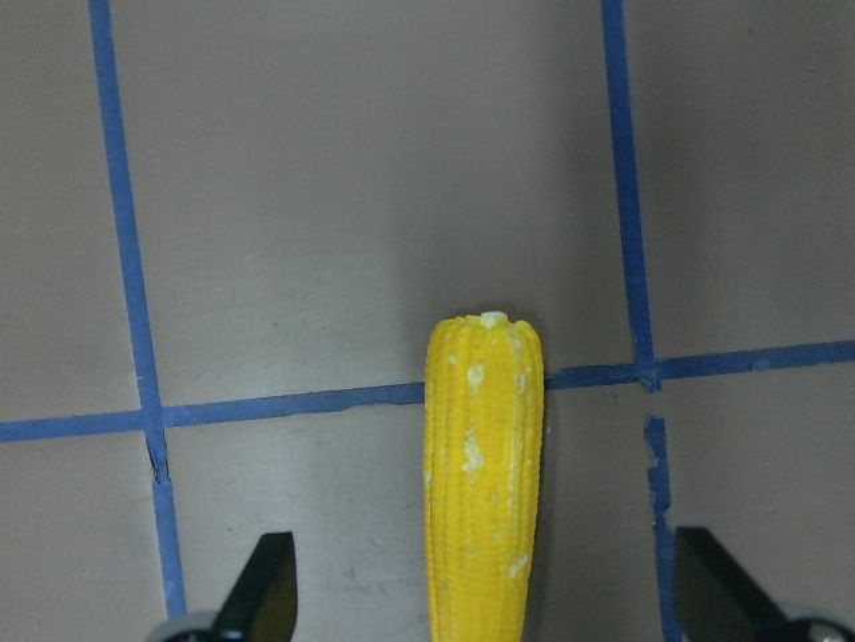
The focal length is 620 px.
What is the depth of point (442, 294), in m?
0.30
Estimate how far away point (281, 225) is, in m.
0.30
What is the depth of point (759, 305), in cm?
29.2
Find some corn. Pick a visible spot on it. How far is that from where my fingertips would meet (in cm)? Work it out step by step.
Where the fingertips would meet: pixel (479, 546), depth ≈ 16.0 cm
Corn: pixel (485, 361), depth ≈ 25.1 cm
Ahead = object depth - fingertip depth = 25.1 - 16.0 = 9.1 cm
Right of the fingertips ≈ 1.0 cm
Down from the fingertips ≈ -4.2 cm
Distance = √(ahead² + right² + down²) = √(9.1² + 1.0² + (-4.2)²) = 10.1 cm
